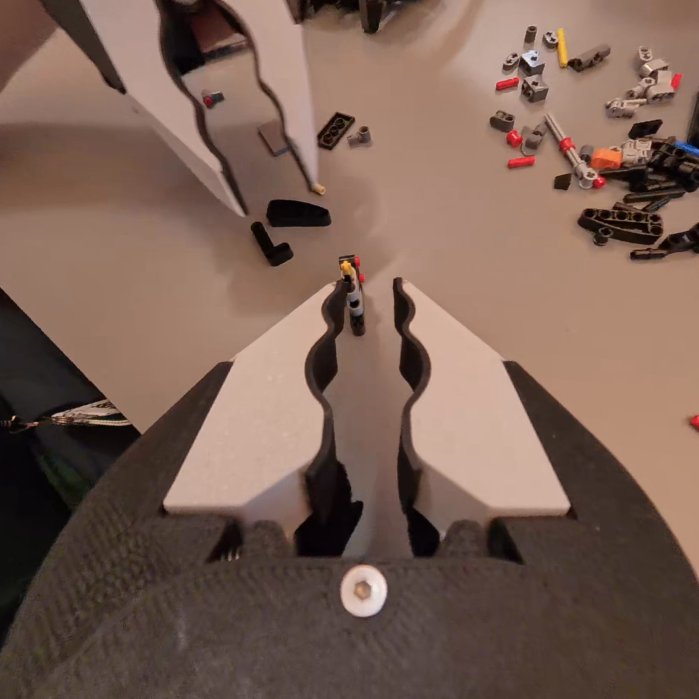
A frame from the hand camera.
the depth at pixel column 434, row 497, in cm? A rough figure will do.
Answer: 7cm
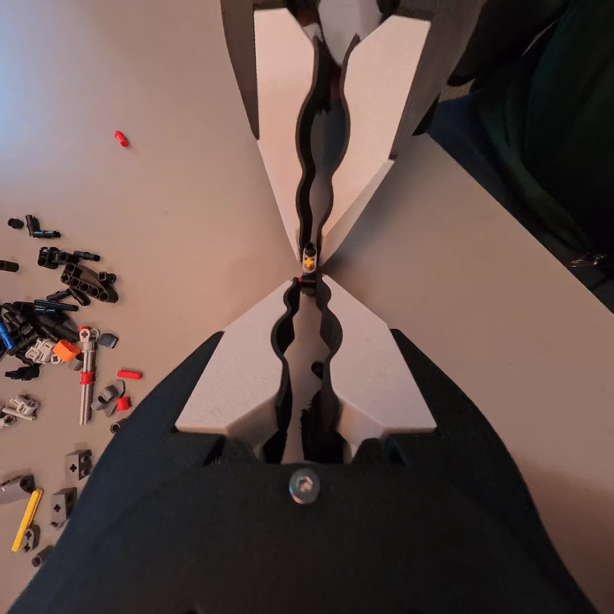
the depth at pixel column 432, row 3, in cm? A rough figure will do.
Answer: 8cm
